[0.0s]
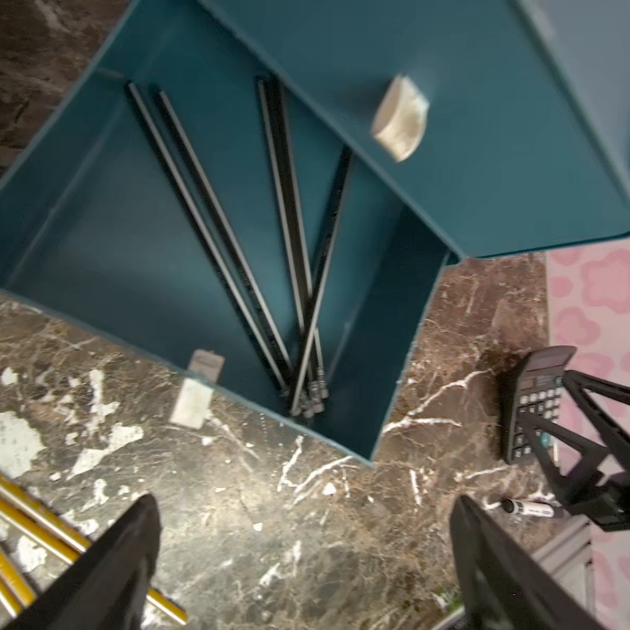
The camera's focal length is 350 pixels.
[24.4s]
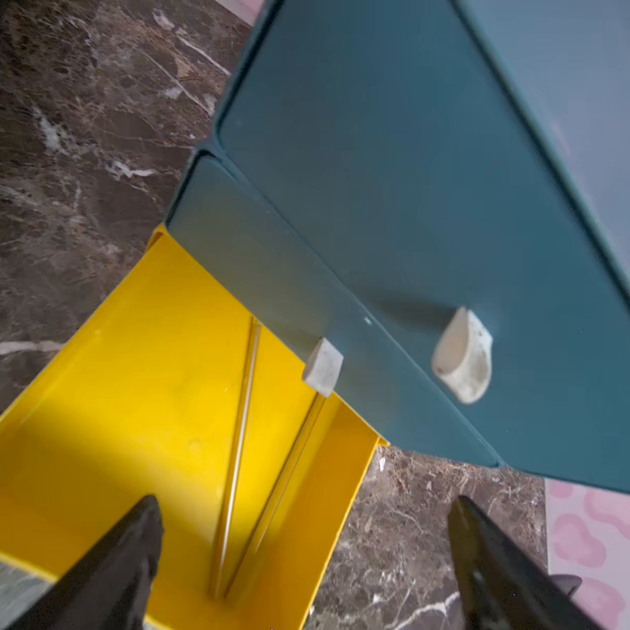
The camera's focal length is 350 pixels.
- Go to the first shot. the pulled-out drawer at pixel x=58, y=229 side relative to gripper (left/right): left
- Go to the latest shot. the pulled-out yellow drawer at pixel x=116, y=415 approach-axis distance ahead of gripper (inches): 4
